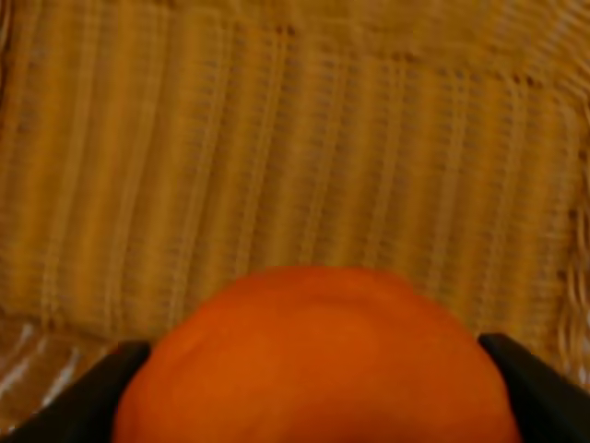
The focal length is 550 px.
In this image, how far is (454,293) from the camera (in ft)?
0.759

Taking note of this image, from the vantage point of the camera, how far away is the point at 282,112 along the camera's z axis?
23.1 centimetres

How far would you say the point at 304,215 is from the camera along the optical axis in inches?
9.06

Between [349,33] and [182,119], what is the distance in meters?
0.075

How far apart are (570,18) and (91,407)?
0.212 m

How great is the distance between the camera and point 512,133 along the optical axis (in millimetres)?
231

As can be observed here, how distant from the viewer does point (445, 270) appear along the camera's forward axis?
23.1 cm

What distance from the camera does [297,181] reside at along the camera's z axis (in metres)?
0.231

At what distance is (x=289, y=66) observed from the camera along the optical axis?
0.227m

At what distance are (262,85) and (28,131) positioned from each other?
0.311 feet

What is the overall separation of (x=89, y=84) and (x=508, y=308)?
0.195m

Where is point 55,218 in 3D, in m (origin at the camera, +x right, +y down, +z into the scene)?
(-0.095, -0.003, 0.223)

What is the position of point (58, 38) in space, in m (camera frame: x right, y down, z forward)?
(-0.093, -0.074, 0.222)

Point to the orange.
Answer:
(318, 361)

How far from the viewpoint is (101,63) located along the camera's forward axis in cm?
22.6
